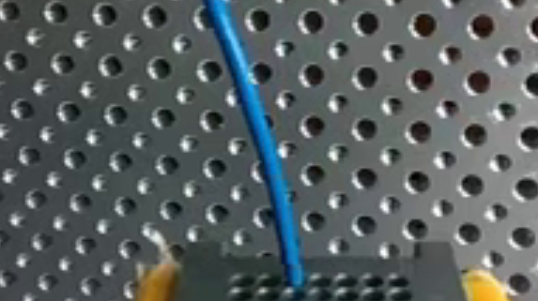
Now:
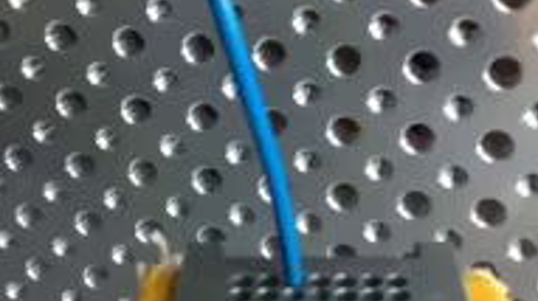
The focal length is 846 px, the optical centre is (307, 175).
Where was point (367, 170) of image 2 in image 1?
[380, 252]
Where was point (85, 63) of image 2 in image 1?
[183, 182]
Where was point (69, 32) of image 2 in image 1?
[170, 161]
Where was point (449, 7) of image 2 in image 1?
[433, 144]
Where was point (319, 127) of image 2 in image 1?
[347, 223]
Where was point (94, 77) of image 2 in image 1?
[188, 191]
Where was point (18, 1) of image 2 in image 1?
[137, 141]
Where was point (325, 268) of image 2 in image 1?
on the gripper
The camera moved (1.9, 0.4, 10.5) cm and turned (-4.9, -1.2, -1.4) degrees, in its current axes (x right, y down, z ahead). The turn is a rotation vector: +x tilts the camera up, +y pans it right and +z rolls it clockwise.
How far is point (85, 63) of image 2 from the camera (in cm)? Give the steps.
In image 1: (183, 182)
Lens distortion: small
With the camera's turn undone = (183, 182) rotated by (4.9, 1.2, 1.4) degrees = (201, 107)
Disparity in x = 201 - 85 = 116 px
Pixels from centre = 201 - 307 = -106 px
Depth = (focal length * move right - pixels from centre * move ahead) / disparity = (846 * 1.9 - (-106) * 10.5) / 116 = (1607.4 - (-1113)) / 116 = 2720.4 / 116 = 23.5 cm
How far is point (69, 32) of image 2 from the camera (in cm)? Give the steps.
In image 1: (170, 161)
Lens distortion: small
With the camera's turn undone = (170, 161) rotated by (4.9, 1.2, 1.4) degrees = (189, 85)
Disparity in x = 189 - 69 = 120 px
Pixels from centre = 189 - 307 = -118 px
Depth = (focal length * move right - pixels from centre * move ahead) / disparity = (846 * 1.9 - (-118) * 10.5) / 120 = (1607.4 - (-1239)) / 120 = 2846.4 / 120 = 23.7 cm
